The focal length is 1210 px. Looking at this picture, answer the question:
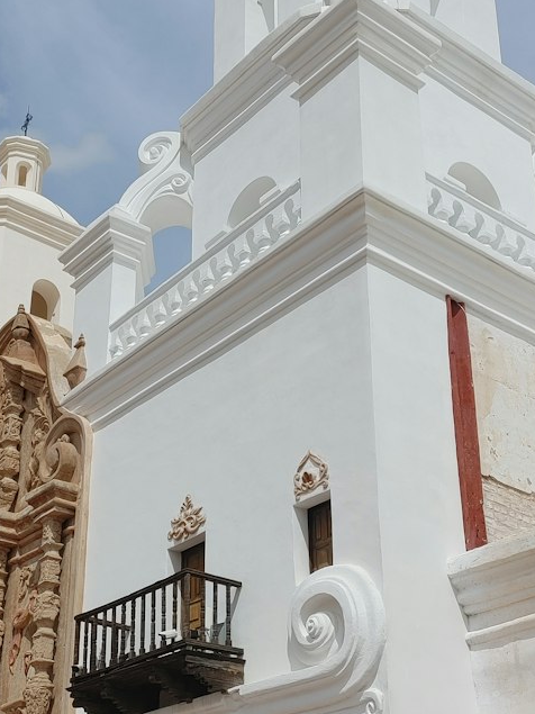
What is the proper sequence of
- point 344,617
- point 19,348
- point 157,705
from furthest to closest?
point 19,348
point 157,705
point 344,617

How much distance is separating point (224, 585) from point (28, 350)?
20.0 ft

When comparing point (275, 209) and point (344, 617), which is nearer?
point (344, 617)

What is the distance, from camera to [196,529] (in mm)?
11295

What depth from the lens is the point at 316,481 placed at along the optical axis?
10.0 m

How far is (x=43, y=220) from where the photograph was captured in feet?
73.8

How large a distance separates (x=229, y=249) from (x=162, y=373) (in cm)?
147

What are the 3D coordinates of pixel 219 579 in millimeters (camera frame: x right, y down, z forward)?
(-402, 1879, 10117)

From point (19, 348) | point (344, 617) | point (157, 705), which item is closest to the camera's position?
point (344, 617)

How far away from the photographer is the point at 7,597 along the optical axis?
45.8 feet

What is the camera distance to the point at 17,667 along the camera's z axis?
1320cm

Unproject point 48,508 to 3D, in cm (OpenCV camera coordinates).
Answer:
(-244, 169, 1333)

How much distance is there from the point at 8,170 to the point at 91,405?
37.8 feet

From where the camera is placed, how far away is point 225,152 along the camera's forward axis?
15211mm

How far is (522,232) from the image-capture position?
12.1 metres

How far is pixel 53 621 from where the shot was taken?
506 inches

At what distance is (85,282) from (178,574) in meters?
5.67

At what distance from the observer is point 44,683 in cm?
1248

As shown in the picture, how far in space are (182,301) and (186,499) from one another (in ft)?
7.43

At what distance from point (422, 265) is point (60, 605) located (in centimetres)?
548

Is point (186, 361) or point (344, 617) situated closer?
point (344, 617)

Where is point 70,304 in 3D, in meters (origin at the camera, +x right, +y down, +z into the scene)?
(-3.56, -0.95, 21.79)

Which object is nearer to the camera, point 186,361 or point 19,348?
point 186,361
